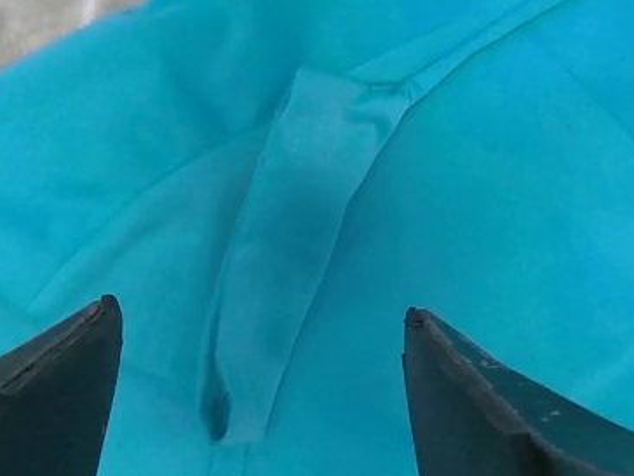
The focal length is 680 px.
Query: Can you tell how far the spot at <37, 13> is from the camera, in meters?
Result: 0.259 m.
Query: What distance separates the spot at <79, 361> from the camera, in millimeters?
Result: 119 mm.
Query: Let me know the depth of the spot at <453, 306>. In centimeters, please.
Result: 29.6 cm.
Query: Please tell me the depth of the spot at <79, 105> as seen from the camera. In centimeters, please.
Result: 25.6 cm.
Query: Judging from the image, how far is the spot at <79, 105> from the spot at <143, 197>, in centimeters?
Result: 4.3 cm.
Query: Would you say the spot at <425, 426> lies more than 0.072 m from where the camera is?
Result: Yes.
